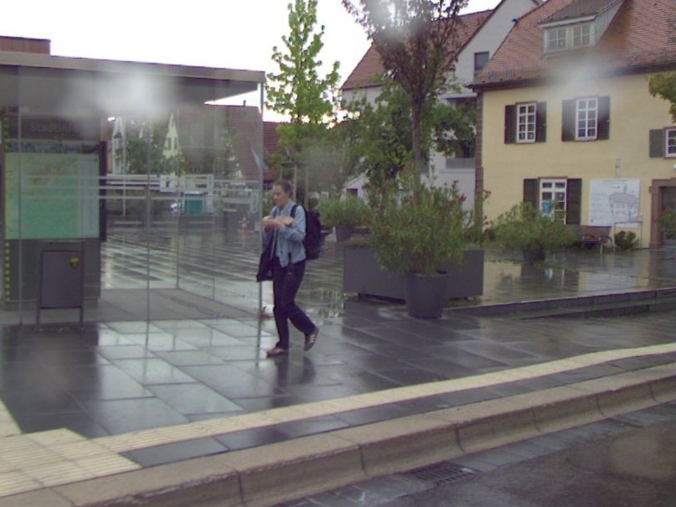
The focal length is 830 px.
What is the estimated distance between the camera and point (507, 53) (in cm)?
3710

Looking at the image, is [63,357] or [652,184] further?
[652,184]

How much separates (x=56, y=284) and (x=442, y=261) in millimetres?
5745

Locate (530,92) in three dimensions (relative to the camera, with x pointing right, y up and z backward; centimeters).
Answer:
(774, 632, -3498)

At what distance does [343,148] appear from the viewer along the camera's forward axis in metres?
34.9

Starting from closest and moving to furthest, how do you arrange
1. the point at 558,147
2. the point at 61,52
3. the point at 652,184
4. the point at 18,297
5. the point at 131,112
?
1. the point at 61,52
2. the point at 18,297
3. the point at 131,112
4. the point at 652,184
5. the point at 558,147

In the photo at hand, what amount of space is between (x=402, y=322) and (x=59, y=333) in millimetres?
4079

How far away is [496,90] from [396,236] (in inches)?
1068

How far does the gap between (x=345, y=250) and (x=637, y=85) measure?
22.4 metres

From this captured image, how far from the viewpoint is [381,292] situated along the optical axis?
12.5 metres

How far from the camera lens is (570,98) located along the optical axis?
34.4m

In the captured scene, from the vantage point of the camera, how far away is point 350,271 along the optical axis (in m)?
12.8

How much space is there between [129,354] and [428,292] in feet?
15.1

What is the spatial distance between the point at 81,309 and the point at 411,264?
14.3ft

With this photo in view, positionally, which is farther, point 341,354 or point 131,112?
point 131,112

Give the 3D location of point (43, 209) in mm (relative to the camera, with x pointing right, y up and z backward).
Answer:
(-3667, 519, -10016)

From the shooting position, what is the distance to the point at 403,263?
10.9 meters

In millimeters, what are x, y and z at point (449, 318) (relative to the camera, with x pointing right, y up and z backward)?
(1370, -775, -10768)

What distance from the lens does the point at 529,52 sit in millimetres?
36221

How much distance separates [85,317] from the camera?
9.39 m

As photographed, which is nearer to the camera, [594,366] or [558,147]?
[594,366]

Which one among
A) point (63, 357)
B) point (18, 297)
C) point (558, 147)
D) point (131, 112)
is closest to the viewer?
point (63, 357)

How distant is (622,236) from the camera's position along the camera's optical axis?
31.3 metres
